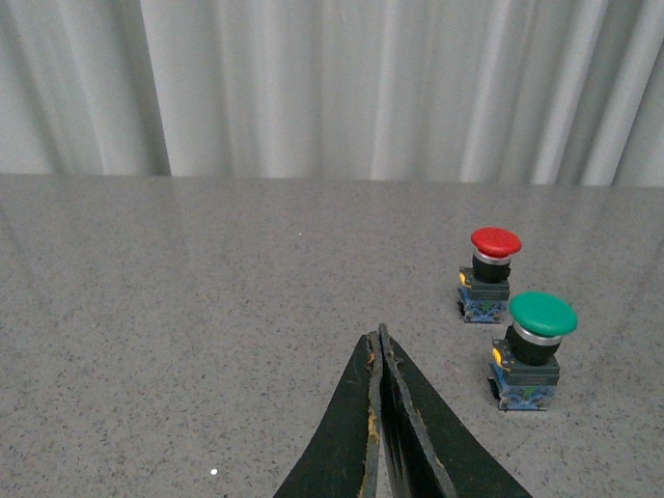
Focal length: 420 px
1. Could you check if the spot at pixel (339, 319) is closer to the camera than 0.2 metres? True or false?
false
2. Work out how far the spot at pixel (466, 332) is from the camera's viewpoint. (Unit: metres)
0.348 metres
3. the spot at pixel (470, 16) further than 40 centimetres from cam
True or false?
true
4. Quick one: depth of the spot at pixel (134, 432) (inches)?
10.3 inches
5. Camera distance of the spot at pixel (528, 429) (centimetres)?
26.7 centimetres
